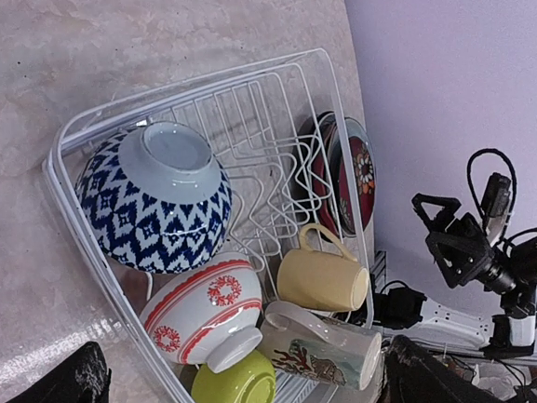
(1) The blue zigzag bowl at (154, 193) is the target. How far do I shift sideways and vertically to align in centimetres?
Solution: 5.0 cm to the left, then 1.0 cm up.
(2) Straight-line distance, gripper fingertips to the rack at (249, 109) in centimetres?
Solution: 35.8 cm.
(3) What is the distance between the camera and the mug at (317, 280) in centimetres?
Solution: 38.7 cm.
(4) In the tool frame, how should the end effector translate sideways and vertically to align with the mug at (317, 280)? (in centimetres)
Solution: 9.4 cm to the right, then 17.4 cm down.
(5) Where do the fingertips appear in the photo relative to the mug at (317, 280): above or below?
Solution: Below.
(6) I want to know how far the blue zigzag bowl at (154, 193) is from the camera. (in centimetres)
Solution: 18.1 cm.
